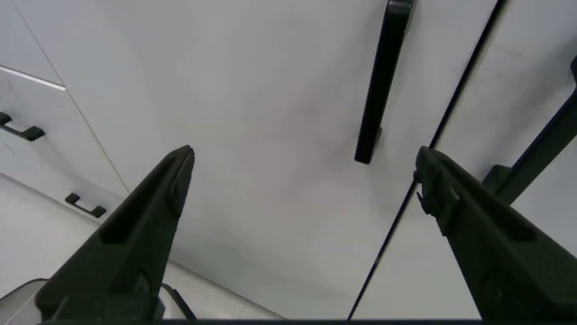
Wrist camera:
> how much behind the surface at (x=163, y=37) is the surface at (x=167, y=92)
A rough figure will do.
Approx. 4 centimetres
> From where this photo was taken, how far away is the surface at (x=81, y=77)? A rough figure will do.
Approx. 32 centimetres
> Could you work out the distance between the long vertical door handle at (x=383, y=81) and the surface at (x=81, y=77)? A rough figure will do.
Approx. 31 centimetres
